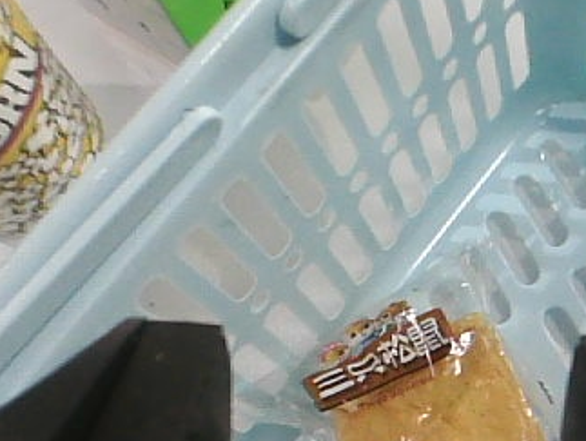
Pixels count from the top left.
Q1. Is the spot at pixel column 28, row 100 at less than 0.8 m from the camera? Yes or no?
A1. yes

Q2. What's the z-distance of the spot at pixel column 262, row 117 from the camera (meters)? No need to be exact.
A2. Somewhere near 0.26 m.

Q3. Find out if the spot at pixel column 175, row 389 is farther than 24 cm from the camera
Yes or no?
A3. no

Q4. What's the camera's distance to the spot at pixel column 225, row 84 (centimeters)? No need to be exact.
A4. It's about 25 cm away.

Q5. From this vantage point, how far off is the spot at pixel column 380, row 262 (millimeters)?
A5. About 388 mm from the camera.

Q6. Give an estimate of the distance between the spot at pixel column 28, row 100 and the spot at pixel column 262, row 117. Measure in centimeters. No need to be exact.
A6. Around 17 cm, point to point.

